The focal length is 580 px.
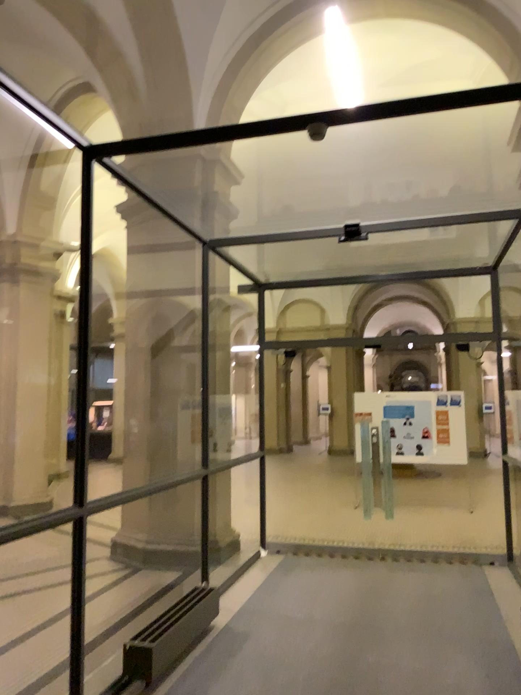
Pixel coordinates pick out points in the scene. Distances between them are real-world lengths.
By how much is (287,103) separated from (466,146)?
121 cm

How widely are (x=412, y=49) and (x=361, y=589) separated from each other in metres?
4.21

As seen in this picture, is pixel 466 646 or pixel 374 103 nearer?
pixel 374 103

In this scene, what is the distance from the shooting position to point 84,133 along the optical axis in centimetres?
323

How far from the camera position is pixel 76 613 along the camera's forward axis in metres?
3.07

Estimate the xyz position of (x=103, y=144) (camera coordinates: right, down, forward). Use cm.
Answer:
(-89, -112, 331)

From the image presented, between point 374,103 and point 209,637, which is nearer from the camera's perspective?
point 374,103

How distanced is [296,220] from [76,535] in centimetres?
273

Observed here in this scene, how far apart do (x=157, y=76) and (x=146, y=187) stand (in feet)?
4.00

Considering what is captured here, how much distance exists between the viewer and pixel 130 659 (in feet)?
11.2

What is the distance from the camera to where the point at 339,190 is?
3.94m

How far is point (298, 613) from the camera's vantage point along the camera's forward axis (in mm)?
4637

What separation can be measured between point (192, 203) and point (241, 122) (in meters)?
1.41

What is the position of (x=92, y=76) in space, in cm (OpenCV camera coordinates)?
(-76, -119, 261)

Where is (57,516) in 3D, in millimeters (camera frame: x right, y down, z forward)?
(-1037, 901, 2957)

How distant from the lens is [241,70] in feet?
9.11

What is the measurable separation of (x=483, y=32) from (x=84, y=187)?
2218 mm

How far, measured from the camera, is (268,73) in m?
2.79

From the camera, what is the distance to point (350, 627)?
4406 mm

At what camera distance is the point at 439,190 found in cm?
392
